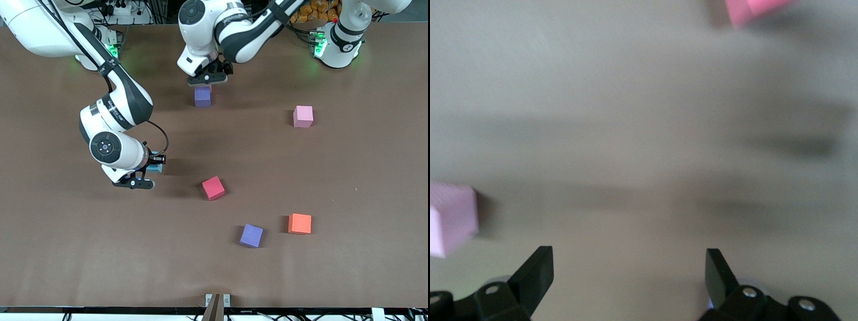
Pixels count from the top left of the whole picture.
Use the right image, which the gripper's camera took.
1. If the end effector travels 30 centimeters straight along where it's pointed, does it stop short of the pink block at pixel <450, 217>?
no
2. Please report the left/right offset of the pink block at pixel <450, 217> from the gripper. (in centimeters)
From here, 22.3 centimeters left.
